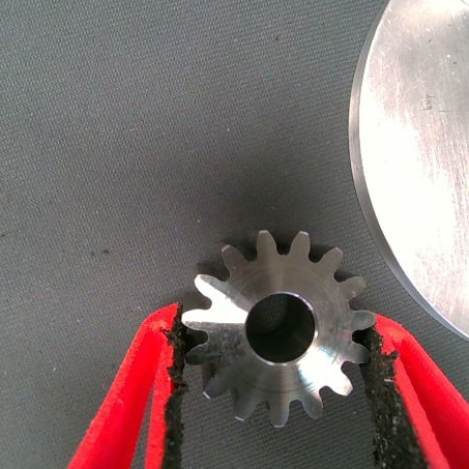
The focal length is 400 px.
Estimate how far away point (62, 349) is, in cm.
10.0
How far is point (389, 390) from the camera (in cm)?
7.6
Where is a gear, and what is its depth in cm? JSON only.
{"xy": [279, 365], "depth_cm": 8.6}
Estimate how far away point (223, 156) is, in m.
0.105
